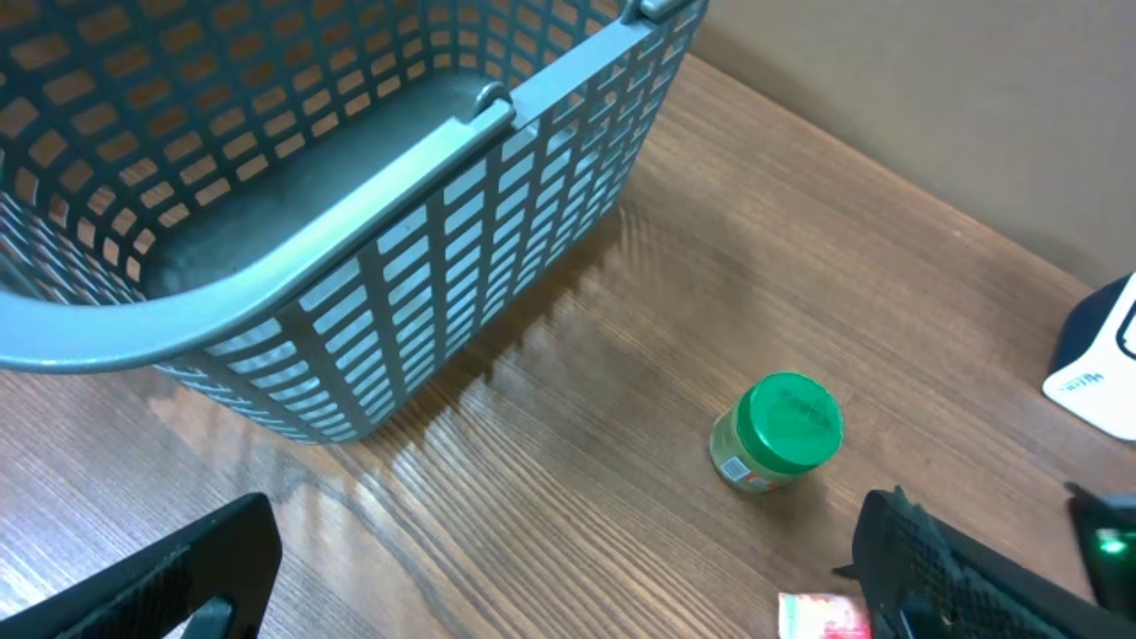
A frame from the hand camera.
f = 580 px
[request] If a crop mistakenly cut the part of the grey basket @ (x=306, y=171) out of the photo, which half was kept, right or left?
[reply] right
[request] Which half of the photo could be discarded by mistake without losing the jar, left or right?
[reply] left
[request] One statement says the jar is right of the image centre; another says it is left. Which should be accepted, the second or the first?
[reply] the first
